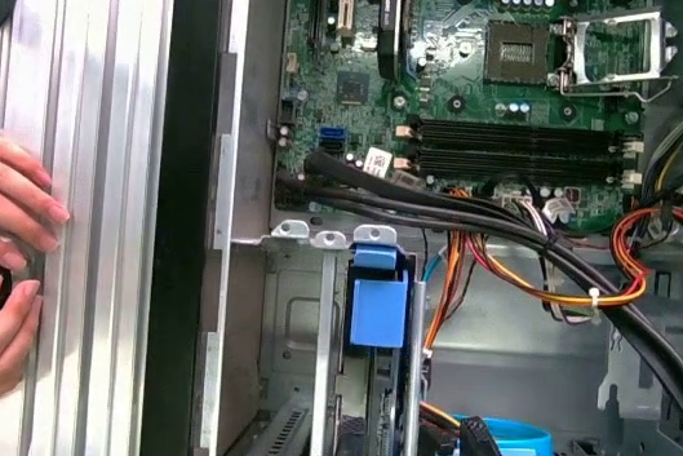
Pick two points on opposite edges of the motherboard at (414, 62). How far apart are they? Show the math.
Physical size ~ 22.2 cm
Opposite edges: (284, 54), (616, 75)
Size in the image = sqrt((616 - 284)**2 + (75 - 54)**2) = 333 px
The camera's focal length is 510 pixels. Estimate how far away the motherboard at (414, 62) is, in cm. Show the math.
Distance = focal length * physical size / size in the image = 510 * 22.2 / 333 = 34.0 cm
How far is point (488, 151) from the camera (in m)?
0.341
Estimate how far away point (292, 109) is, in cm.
34.4
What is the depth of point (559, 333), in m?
0.359
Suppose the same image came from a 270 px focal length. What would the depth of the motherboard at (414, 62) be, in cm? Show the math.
Distance = focal length * physical size / size in the image = 270 * 22.2 / 333 = 18.0 cm
